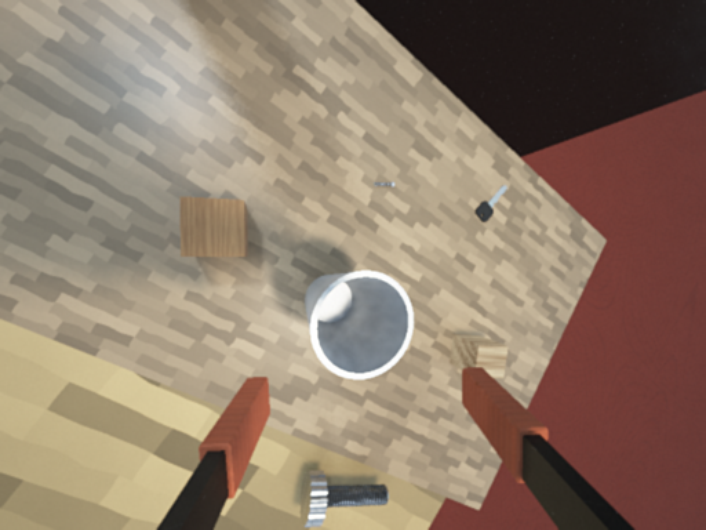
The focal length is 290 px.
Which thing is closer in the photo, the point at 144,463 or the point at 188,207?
the point at 188,207

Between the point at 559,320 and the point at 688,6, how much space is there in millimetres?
391

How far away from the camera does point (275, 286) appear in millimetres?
251

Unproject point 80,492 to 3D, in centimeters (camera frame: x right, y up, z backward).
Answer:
(-20.4, -17.0, -21.6)

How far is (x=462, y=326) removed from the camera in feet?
1.021

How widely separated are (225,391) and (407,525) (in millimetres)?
242

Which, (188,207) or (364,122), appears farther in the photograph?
(364,122)

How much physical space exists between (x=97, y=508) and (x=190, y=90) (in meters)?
0.329

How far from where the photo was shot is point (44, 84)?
198 millimetres

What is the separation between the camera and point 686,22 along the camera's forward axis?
0.344 m

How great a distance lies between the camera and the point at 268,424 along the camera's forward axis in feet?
0.835

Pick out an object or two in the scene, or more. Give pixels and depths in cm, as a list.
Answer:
- block [213, 227]: 19.7 cm
- bolt [335, 497]: 25.1 cm
- cup [359, 322]: 24.1 cm
- key [487, 209]: 31.0 cm

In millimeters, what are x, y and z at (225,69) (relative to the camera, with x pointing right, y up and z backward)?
(-102, 156, -231)

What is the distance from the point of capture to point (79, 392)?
21.3 cm

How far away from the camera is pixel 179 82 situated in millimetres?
222

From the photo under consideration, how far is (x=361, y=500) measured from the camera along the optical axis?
257mm

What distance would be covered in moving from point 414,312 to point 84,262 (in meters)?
0.275
